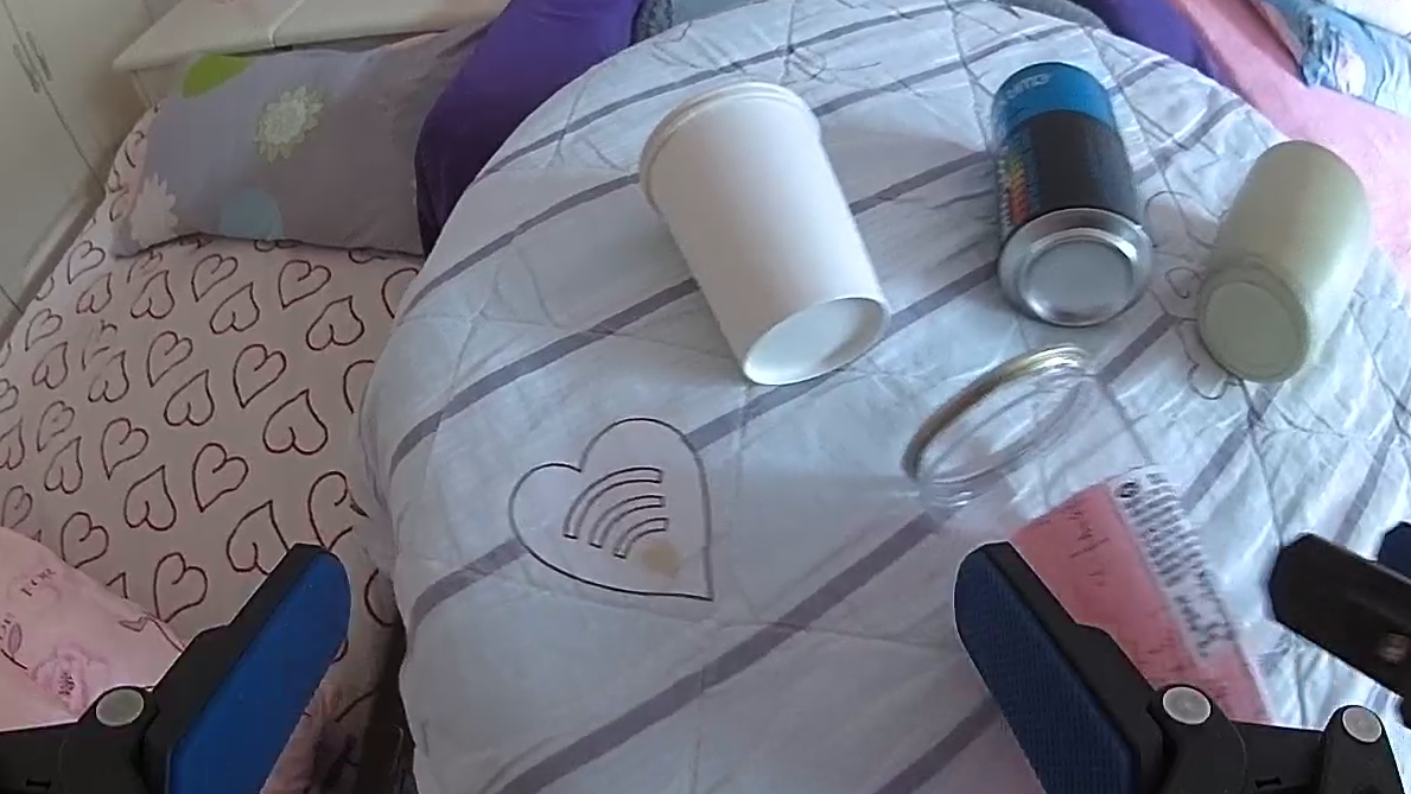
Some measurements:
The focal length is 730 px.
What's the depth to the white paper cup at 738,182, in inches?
About 9.5 in.
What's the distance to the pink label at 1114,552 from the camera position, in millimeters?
Roughly 144 mm from the viewpoint.
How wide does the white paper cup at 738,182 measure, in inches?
My estimate is 2.3 in.
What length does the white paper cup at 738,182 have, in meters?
Estimated 0.108 m.
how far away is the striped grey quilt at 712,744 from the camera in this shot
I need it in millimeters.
The camera is 182 mm from the striped grey quilt at 712,744.
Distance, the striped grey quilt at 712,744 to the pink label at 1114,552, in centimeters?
About 11.9 cm apart.
